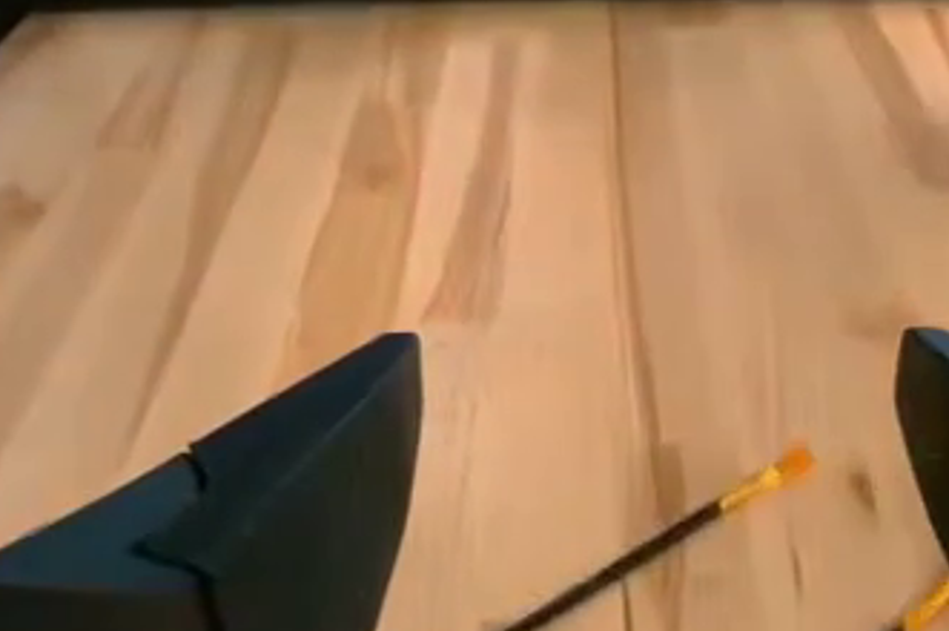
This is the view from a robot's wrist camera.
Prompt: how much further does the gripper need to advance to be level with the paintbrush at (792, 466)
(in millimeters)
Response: 179 mm

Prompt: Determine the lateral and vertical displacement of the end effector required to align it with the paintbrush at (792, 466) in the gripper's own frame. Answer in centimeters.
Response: right 6 cm; down 14 cm

